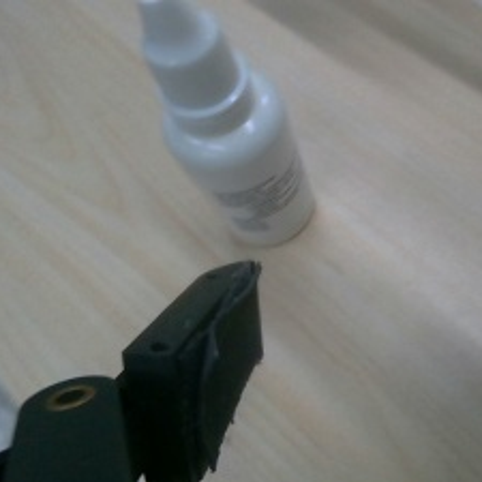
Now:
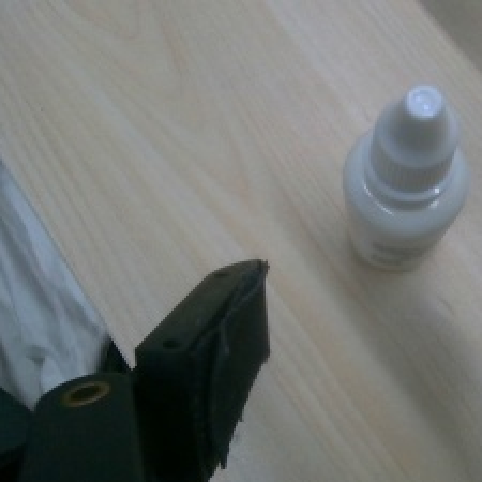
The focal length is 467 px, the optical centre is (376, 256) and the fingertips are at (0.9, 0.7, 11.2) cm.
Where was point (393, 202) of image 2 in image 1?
[194, 126]
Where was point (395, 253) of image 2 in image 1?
[244, 206]
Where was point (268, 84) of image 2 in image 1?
[133, 108]
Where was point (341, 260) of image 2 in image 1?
[221, 247]
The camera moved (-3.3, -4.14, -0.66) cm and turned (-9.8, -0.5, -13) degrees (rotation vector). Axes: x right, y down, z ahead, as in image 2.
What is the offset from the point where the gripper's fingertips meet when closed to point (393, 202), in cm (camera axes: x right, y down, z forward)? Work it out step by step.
Same point in image 1: (194, 126)
Lens distortion: small
Without the rotation = (194, 126) rotated by (9.8, 0.5, 13) degrees = (231, -5)
Parallax in y = -5 - 202 = -207 px
Pixels from centre = -5 - 256 = -261 px
Depth = (focal length * move down - pixels from centre * move ahead) / parallax = (467 * (-4.14) - (-261) * (-0.66)) / (-207) = (-1933.38 - 172.26) / (-207) = -2105.64 / (-207) = 10.2 cm
Right of the camera = (x - centre x) * depth / focal length = (393 - 376) * 10.2 / 467 = 0.4 cm
Down from the camera = (y - centre y) * depth / focal length = (202 - 256) * 10.2 / 467 = -1.2 cm
From the fingertips = (right, down, depth) - fingertips = (0.4, -1.2, 10.2) - (0.9, 0.7, 11.2) = (-0.5, -1.9, -1.0) cm
Between the fingers? no
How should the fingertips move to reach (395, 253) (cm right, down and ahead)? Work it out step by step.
Same point in image 1: (244, 206)
Lens distortion: small
Without the rotation = (244, 206) rotated by (9.8, 0.5, 13) degrees = (268, 94)
Parallax in y = 94 - 253 = -159 px
Pixels from centre = 94 - 256 = -162 px
Depth = (focal length * move down - pixels from centre * move ahead) / parallax = (467 * (-4.14) - (-162) * (-0.66)) / (-159) = (-1933.38 - 106.92) / (-159) = -2040.3 / (-159) = 12.8 cm
Right of the camera = (x - centre x) * depth / focal length = (395 - 376) * 12.8 / 467 = 0.5 cm
Down from the camera = (y - centre y) * depth / focal length = (253 - 256) * 12.8 / 467 = -0.1 cm
From the fingertips = (right, down, depth) - fingertips = (0.5, -0.1, 12.8) - (0.9, 0.7, 11.2) = (-0.4, -0.8, 1.6) cm
Between the fingers? no
